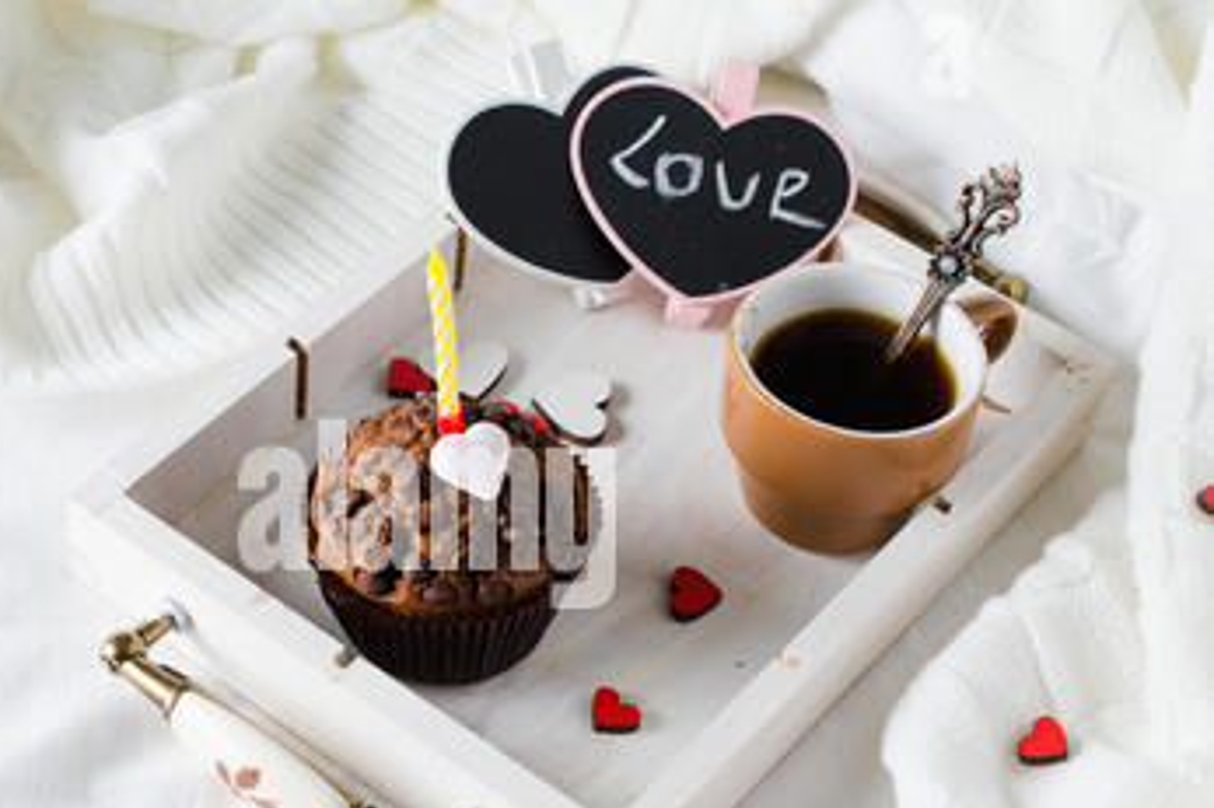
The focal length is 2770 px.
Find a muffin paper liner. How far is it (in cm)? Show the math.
Pixel: (439, 634)
Opposite edges: (341, 624), (537, 641)
Span in pixels = √((537 − 341)² + (641 − 624)²) = 197 px
Real span ≈ 5.2 cm
Distance = focal length × real span ÷ span in pixels = 2770 × 5.2 ÷ 197 = 73.1 cm
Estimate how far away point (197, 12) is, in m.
0.888
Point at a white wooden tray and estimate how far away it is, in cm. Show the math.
Pixel: (631, 641)
Opposite edges: (106, 592), (1030, 494)
Span in pixels = √((1030 − 106)² + (592 − 494)²) = 929 px
Real span ≈ 25.2 cm
Distance = focal length × real span ÷ span in pixels = 2770 × 25.2 ÷ 929 = 75.1 cm
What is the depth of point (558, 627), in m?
0.757
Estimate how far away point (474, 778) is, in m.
0.699
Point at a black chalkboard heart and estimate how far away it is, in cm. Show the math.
Pixel: (708, 187)
Opposite edges: (572, 152), (841, 218)
Span in pixels = √((841 − 572)² + (218 − 152)²) = 277 px
Real span ≈ 8.1 cm
Distance = focal length × real span ÷ span in pixels = 2770 × 8.1 ÷ 277 = 81.0 cm
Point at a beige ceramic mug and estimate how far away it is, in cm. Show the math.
Pixel: (830, 456)
Opposite edges: (771, 529), (921, 281)
Span in pixels = √((921 − 771)² + (529 − 281)²) = 290 px
Real span ≈ 7.8 cm
Distance = focal length × real span ÷ span in pixels = 2770 × 7.8 ÷ 290 = 74.5 cm
